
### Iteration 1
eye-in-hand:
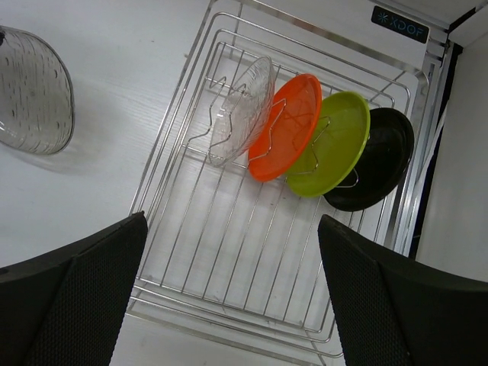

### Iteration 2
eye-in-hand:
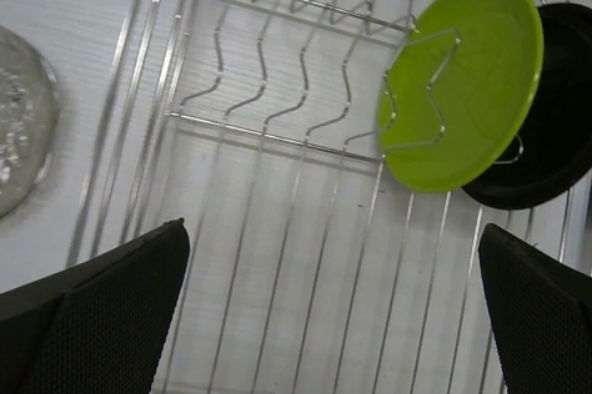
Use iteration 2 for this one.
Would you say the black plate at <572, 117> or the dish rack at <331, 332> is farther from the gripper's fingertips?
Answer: the dish rack
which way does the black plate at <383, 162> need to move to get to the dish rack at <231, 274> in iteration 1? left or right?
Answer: left
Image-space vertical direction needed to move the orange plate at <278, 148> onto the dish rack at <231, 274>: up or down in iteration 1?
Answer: down
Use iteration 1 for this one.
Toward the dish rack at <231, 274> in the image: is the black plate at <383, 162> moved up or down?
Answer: down
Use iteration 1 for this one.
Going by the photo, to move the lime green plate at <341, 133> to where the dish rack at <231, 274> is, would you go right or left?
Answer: left
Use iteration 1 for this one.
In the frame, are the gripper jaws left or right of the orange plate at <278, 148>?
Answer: left
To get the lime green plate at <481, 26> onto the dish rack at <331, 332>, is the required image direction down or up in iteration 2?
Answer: down
